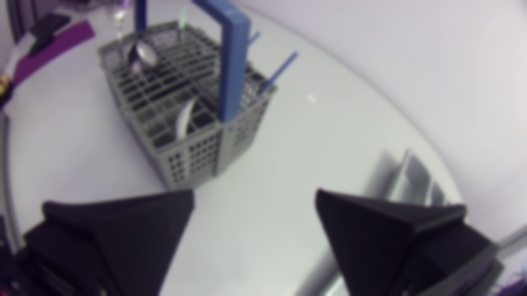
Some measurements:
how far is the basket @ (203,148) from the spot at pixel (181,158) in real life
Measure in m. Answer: 0.025 m
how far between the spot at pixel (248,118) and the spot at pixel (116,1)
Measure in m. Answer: 0.245 m
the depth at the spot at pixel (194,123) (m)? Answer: 0.174 m
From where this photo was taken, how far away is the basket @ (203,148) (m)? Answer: 0.187 m
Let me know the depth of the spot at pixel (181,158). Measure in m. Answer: 0.170 m
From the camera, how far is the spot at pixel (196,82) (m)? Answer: 0.188 m
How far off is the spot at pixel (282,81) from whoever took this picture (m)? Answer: 0.429 m
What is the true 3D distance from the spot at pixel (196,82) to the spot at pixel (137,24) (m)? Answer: 0.161 m
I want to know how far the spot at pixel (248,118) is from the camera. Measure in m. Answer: 0.212 m
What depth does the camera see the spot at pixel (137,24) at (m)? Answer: 0.211 m
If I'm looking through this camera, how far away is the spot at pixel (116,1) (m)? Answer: 0.161 m
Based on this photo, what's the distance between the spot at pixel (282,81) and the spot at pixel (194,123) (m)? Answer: 0.302 m
